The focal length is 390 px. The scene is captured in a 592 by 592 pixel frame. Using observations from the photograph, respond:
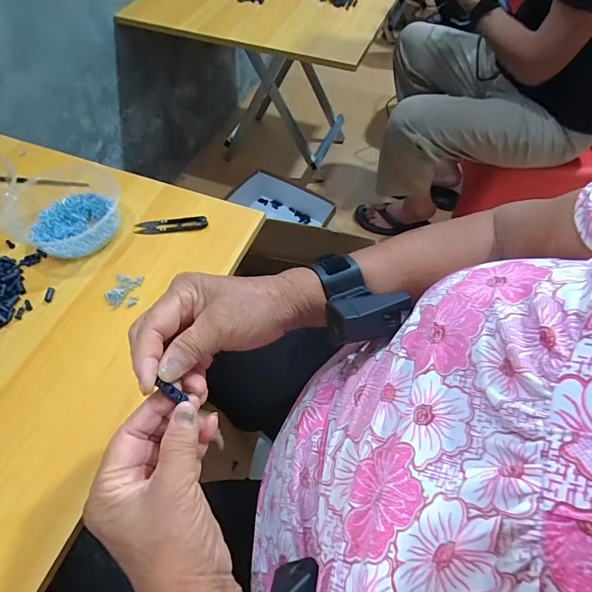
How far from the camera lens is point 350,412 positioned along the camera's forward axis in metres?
0.271

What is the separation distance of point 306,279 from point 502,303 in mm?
144

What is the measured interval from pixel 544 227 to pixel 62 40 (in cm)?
96.8

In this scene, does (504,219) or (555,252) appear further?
(504,219)

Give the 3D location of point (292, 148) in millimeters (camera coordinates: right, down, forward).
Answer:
(-14, -539, 1417)

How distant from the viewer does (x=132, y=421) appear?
25.5 centimetres

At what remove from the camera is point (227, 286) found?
0.286m

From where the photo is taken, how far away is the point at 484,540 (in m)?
0.152

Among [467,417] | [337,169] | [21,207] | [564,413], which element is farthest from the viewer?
[337,169]

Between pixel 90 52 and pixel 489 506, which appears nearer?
pixel 489 506

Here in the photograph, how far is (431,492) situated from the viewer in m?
0.188

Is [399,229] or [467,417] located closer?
[467,417]

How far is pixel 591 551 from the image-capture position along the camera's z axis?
0.131 metres

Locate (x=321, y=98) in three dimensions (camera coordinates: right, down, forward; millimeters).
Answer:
(85, -649, 1273)

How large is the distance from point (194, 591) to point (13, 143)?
0.726m

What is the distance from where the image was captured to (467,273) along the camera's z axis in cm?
26.3

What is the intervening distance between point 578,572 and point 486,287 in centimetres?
14.4

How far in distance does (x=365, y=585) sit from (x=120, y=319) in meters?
0.400

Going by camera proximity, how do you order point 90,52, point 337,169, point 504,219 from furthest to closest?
1. point 337,169
2. point 90,52
3. point 504,219

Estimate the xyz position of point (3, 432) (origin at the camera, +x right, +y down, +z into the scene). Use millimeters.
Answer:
(-306, 143, 406)

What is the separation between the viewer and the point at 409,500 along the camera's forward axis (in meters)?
0.191

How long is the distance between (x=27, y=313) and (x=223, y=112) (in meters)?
1.148

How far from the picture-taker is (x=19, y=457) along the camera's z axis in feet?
1.299
